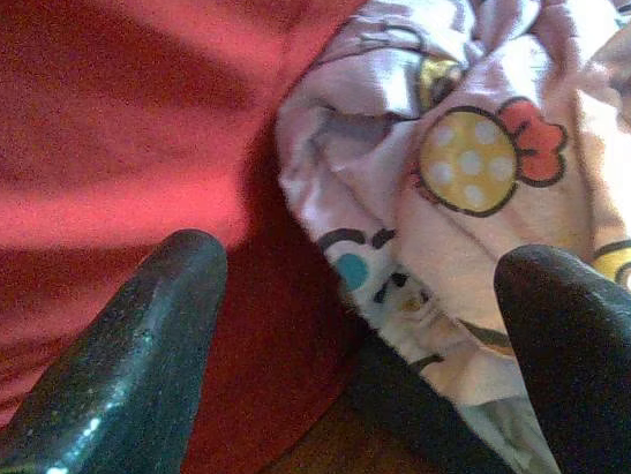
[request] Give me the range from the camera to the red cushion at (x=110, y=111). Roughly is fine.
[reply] 16 cm from the camera.
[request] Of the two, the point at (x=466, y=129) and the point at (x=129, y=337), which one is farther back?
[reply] The point at (x=466, y=129), by depth.
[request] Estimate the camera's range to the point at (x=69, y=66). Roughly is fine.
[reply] Approximately 14 cm.
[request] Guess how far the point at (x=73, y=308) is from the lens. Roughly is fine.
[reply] Somewhere near 23 cm.
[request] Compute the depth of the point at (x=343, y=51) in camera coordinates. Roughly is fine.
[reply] Maybe 32 cm.
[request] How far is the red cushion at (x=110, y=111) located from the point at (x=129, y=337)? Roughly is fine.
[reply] Somewhere around 12 cm.
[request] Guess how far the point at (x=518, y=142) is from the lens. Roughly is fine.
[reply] Maybe 27 cm.
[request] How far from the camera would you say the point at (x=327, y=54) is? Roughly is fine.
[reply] 32 cm, roughly.
